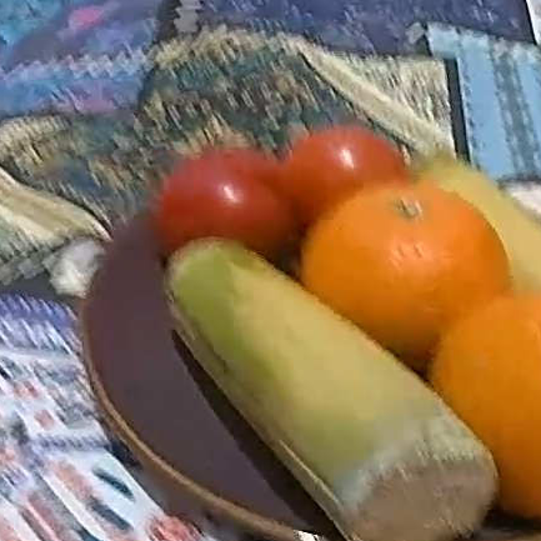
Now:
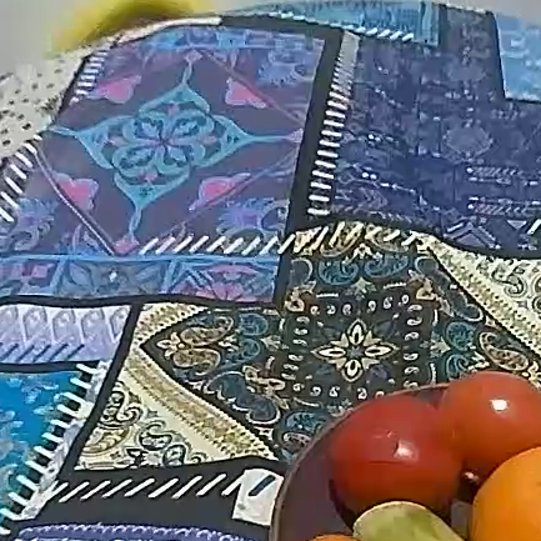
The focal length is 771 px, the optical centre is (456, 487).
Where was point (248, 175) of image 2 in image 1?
[118, 2]
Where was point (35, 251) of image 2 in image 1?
out of view
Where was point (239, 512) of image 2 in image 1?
[61, 285]
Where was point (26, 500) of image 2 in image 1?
out of view
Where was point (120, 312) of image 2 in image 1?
out of view
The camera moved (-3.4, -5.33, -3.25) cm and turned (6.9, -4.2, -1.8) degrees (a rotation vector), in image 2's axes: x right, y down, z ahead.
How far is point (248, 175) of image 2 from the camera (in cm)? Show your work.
In image 1: (118, 2)
Lens distortion: too large to triangulate
Estimated depth ≈ 42.8 cm
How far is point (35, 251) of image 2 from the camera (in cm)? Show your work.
In image 1: out of view, so can't triangulate
Estimated depth ≈ 38.4 cm
